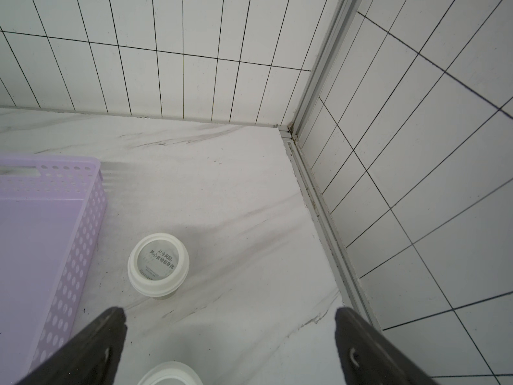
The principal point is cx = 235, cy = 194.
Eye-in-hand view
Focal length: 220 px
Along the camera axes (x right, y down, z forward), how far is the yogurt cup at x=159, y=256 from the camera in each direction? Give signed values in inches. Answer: (-3.5, 2.9, 10.9)
